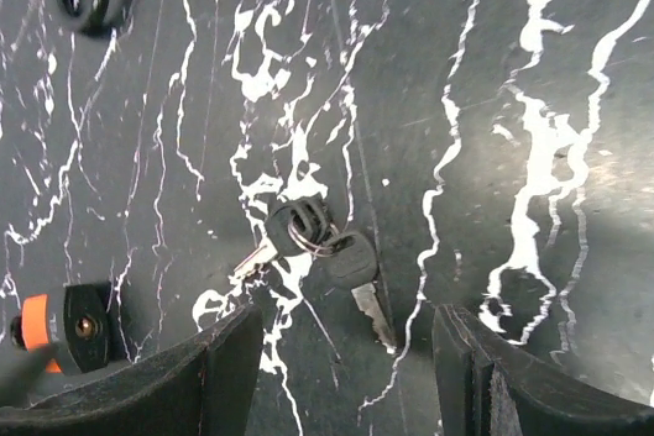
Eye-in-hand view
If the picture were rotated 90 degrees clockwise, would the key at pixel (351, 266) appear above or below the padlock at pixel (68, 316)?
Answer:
below
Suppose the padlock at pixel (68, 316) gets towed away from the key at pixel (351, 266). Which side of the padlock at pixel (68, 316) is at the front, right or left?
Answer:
left
